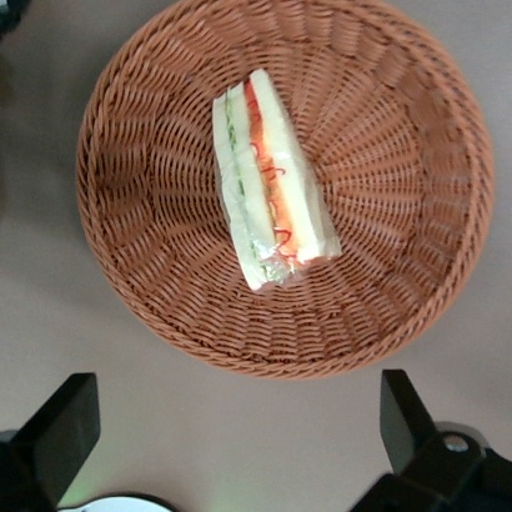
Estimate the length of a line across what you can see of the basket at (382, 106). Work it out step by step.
Actual size ≈ 28.7 cm
Opposite edges: (78, 177), (492, 177)
Apparent size = 492 - 78 = 414 px
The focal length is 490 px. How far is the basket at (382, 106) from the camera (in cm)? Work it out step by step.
Distance from the camera = focal length · actual size / apparent size = 490 · 28.7 / 414 = 34.0 cm
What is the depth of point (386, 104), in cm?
35.3
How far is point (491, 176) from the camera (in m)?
0.323
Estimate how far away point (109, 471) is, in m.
0.499
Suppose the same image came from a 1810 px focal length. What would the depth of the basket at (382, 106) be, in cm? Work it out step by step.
Distance from the camera = focal length · actual size / apparent size = 1810 · 28.7 / 414 = 125.5 cm
